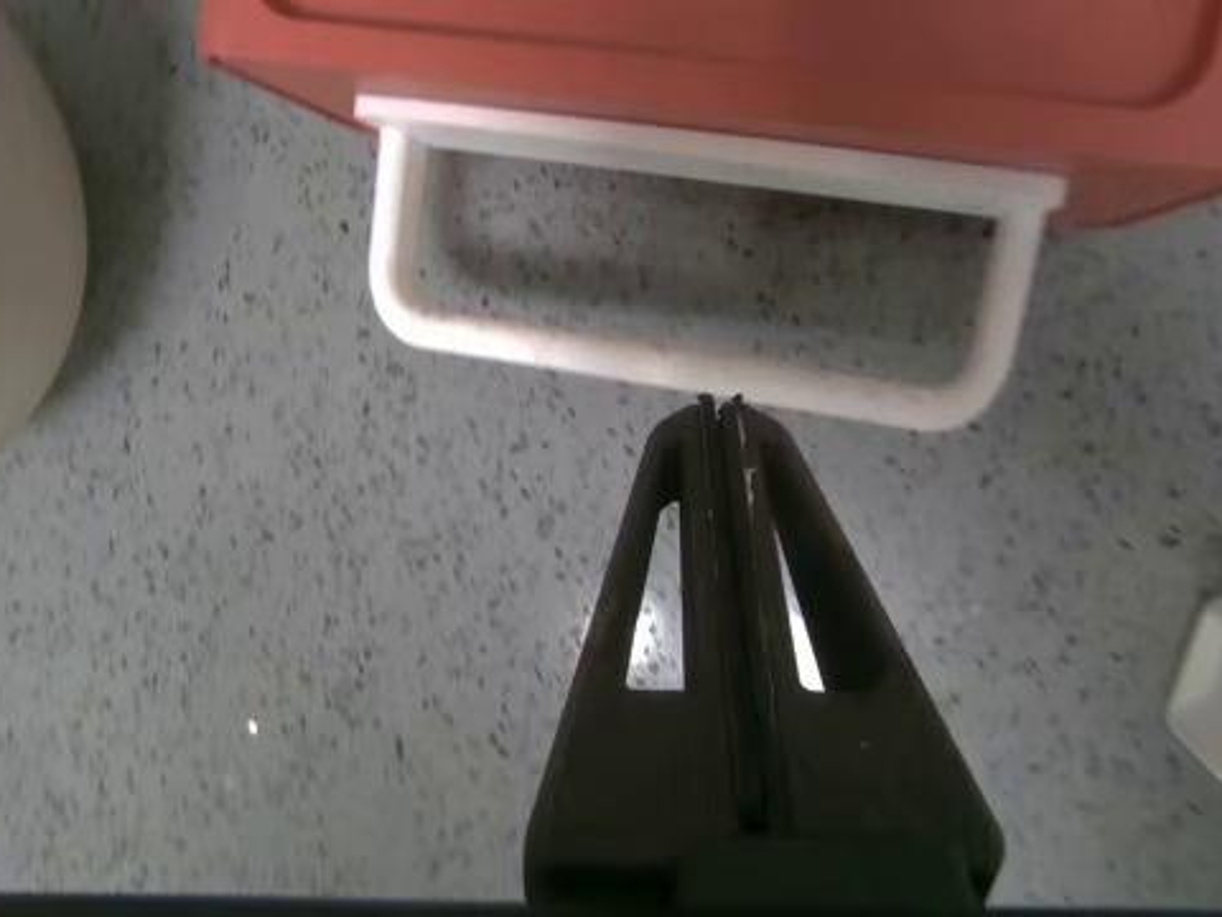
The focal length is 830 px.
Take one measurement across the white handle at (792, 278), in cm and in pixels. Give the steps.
Physical span ~ 14.7 cm
Edges: (375, 226), (1024, 307)
Span in the image = sqrt((1024 - 375)**2 + (307 - 226)**2) = 654 px
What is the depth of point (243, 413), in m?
0.257
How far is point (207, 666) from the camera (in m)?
0.273
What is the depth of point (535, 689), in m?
0.254
